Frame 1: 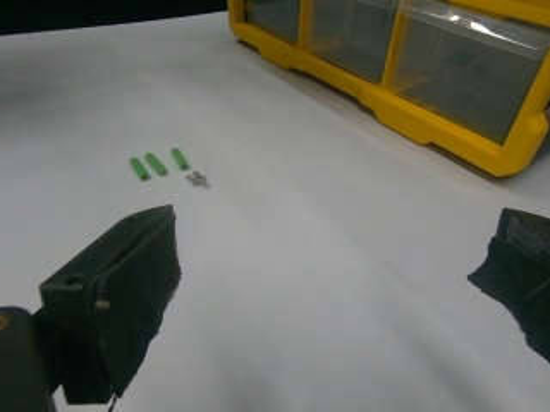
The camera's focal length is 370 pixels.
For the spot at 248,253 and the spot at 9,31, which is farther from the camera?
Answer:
spot at 9,31
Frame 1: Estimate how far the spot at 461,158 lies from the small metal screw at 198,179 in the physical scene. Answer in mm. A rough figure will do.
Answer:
210
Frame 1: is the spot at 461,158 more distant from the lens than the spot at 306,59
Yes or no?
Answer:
no
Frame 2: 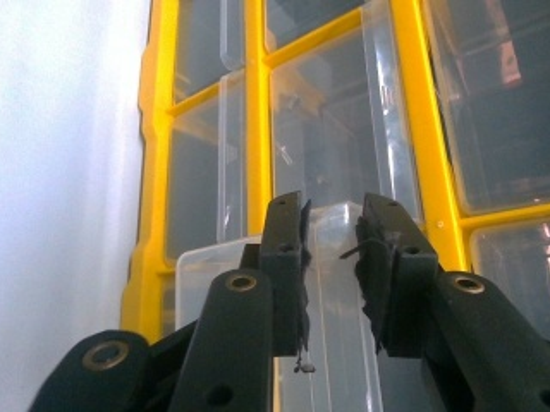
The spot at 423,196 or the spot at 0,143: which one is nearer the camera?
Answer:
spot at 423,196
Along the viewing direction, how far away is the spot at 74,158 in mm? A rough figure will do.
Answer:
249
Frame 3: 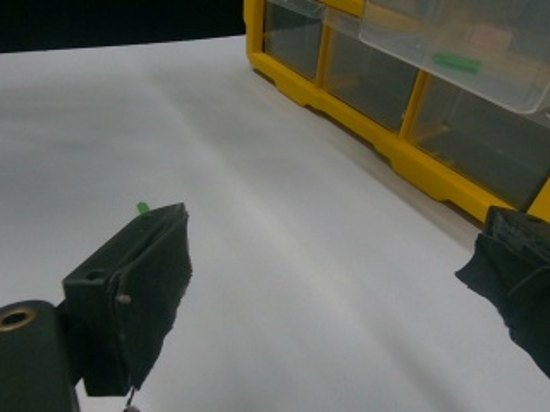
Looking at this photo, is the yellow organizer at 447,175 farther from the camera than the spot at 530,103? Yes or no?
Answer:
yes
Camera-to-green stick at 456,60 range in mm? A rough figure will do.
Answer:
185
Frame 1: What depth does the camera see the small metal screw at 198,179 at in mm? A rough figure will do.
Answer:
270
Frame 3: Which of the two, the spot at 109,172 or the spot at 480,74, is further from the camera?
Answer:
spot at 109,172
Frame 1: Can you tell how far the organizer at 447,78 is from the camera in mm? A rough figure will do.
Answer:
281
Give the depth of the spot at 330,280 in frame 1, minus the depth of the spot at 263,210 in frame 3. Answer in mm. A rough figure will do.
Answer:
-76
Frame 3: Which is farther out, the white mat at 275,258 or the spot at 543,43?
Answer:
white mat at 275,258
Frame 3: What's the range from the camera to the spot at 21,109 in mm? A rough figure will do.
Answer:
373
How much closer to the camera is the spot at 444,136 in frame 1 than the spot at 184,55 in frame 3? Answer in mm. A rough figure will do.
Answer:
220
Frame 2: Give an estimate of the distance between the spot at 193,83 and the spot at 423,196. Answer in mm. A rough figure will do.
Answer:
196
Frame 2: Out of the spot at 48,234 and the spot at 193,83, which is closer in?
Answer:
spot at 48,234
